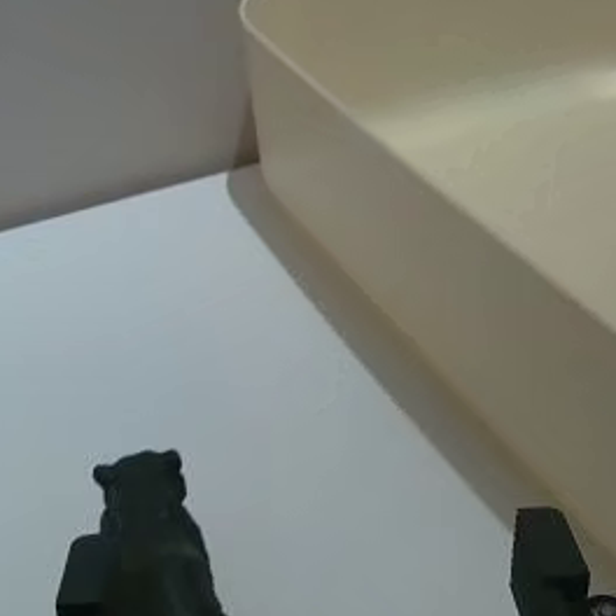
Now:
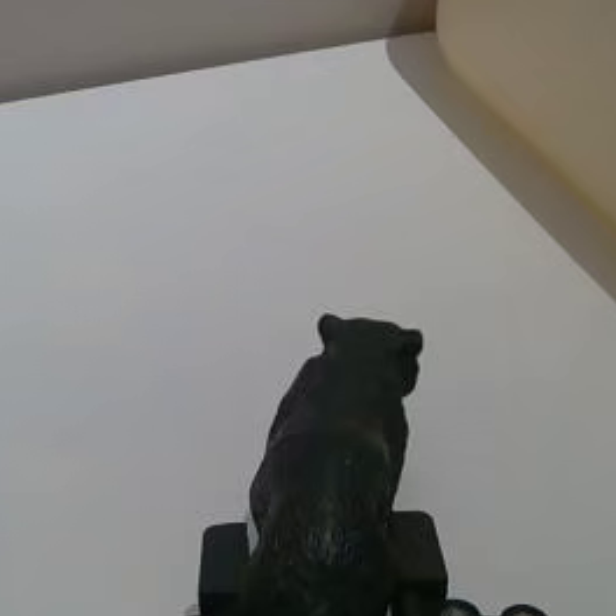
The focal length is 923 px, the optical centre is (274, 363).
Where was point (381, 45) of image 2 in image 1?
[222, 179]
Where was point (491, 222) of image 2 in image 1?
[296, 338]
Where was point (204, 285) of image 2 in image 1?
[39, 417]
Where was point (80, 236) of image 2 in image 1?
out of view
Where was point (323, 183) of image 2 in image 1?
[154, 314]
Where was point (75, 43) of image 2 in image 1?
out of view
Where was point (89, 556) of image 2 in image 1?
out of view
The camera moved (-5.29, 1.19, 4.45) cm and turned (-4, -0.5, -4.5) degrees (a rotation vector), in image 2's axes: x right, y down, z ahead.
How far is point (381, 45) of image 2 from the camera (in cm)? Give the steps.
In image 1: (222, 179)
Lens distortion: small
With the camera's turn undone = (222, 179) rotated by (4, 0.5, 4.5) degrees = (247, 108)
Disparity in x = 247 - 381 = -134 px
Pixels from centre = 247 - 274 = -27 px
Depth = (focal length * move right - pixels from centre * move ahead) / disparity = (923 * (-5.29) - (-27) * 4.45) / (-134) = (-4882.67 - (-120.15)) / (-134) = -4762.52 / (-134) = 35.5 cm
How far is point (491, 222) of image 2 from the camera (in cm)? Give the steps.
In image 1: (296, 338)
Lens distortion: small
With the camera's turn undone = (296, 338) rotated by (4, 0.5, 4.5) degrees = (309, 275)
Disparity in x = 309 - 491 = -182 px
Pixels from centre = 309 - 274 = 35 px
Depth = (focal length * move right - pixels from centre * move ahead) / disparity = (923 * (-5.29) - 35 * 4.45) / (-182) = (-4882.67 - 155.75) / (-182) = -5038.42 / (-182) = 27.7 cm
